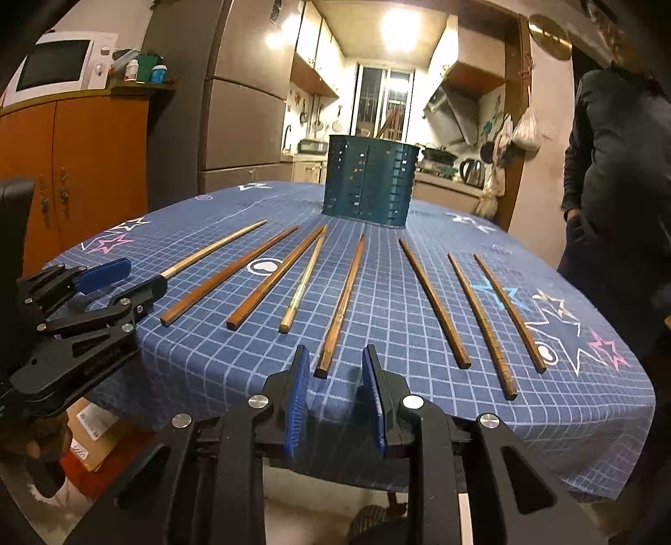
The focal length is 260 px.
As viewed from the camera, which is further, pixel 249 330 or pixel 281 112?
pixel 281 112

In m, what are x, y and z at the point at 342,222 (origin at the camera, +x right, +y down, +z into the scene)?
(0.013, -0.098, 0.395)

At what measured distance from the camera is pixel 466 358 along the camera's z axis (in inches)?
5.51

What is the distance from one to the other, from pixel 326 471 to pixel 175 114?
1113 millimetres

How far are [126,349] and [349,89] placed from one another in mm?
3763

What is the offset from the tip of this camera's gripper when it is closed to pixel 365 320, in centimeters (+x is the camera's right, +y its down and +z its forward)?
(2.0, -1.3, 4.6)

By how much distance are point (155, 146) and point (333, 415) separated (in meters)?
1.151

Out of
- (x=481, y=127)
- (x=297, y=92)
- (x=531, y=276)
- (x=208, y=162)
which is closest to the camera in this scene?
(x=531, y=276)

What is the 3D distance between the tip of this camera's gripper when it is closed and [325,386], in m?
0.016

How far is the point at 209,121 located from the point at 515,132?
1.432 m

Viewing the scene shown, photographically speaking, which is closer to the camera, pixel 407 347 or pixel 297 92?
pixel 407 347

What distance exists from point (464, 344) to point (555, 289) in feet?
0.862

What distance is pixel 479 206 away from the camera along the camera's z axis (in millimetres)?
1341

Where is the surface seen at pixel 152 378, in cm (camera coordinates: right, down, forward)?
(-11.9, 6.0, 13.0)

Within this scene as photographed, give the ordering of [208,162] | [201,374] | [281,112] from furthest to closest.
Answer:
[281,112], [208,162], [201,374]

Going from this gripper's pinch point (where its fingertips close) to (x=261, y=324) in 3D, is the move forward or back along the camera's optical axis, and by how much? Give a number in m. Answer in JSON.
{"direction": "forward", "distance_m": 0.029}

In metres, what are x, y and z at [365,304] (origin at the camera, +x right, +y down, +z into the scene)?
(0.024, 0.014, 0.192)

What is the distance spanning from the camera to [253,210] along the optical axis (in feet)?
1.380

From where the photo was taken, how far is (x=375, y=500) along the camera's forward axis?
1.952 feet

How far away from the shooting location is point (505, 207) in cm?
120.6

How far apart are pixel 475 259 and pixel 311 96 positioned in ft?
11.457

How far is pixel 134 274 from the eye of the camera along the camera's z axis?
0.623 feet

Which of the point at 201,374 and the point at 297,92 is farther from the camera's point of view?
the point at 297,92

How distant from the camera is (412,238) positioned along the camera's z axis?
36.6cm

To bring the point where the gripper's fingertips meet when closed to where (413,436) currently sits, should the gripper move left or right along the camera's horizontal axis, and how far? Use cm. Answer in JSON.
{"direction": "right", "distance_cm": 2.2}

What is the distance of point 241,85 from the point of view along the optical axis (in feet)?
2.380

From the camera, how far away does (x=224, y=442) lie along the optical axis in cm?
5.5
